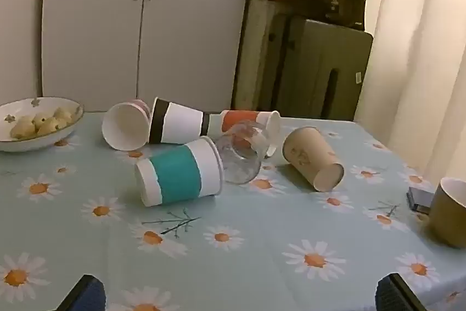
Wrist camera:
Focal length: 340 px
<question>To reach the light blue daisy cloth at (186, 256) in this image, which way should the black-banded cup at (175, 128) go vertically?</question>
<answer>Down.</answer>
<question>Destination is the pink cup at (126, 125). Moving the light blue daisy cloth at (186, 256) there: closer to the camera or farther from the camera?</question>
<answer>Farther.</answer>
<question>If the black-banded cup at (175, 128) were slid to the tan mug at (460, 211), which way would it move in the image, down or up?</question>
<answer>Down.</answer>
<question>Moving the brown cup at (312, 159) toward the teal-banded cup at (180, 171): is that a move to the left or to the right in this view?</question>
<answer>Left.</answer>
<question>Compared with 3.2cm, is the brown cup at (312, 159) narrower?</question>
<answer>Nope.</answer>
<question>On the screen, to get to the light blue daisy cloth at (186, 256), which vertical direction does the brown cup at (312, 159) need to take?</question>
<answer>Down.</answer>
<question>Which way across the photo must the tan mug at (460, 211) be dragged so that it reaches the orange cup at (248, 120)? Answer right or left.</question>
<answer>Left.</answer>
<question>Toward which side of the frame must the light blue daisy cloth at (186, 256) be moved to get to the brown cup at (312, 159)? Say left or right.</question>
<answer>Right.</answer>
